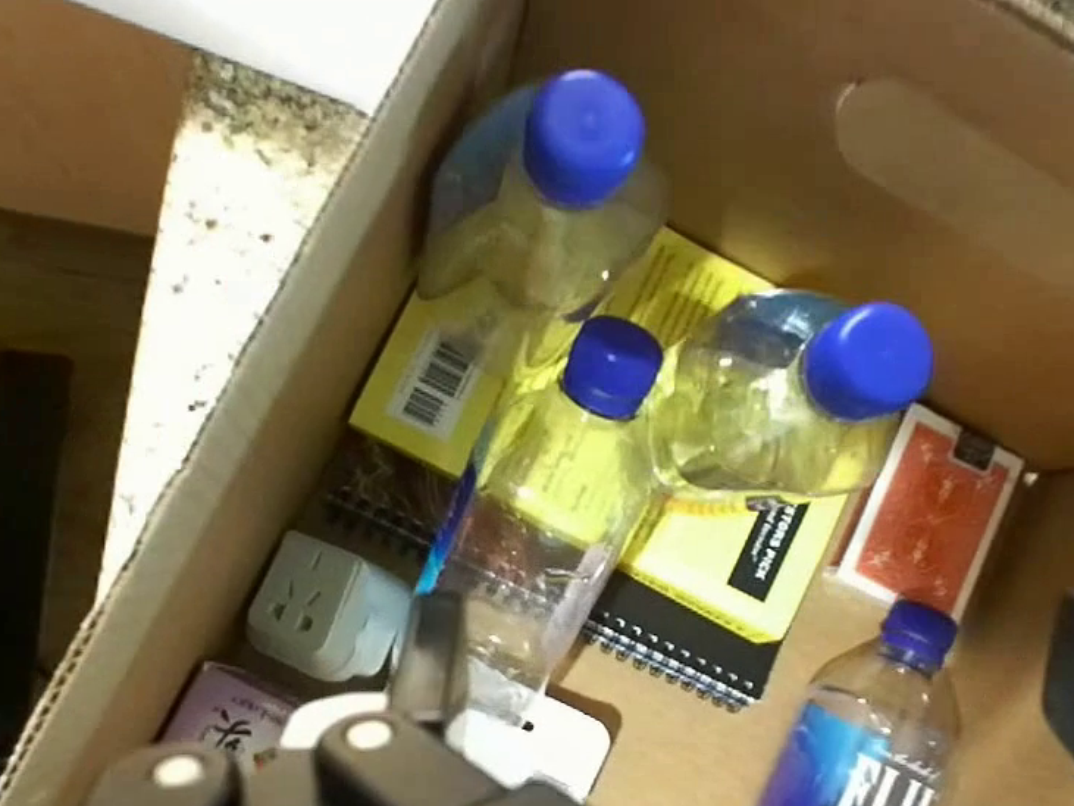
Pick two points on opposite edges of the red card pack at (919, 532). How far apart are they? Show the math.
True span ≈ 8.8 cm
Endpoints: (889, 600), (967, 430)
Apparent span = √((967 - 889)² + (600 - 430)²) = 187 px
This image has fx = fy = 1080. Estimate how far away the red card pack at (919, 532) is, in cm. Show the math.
Depth = focal length × true span / apparent span = 1080 × 8.8 / 187 = 50.8 cm
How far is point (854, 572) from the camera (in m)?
0.491
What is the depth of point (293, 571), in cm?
43.1
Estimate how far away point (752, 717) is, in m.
0.495
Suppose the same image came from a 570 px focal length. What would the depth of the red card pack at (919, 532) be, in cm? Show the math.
Depth = focal length × true span / apparent span = 570 × 8.8 / 187 = 26.8 cm
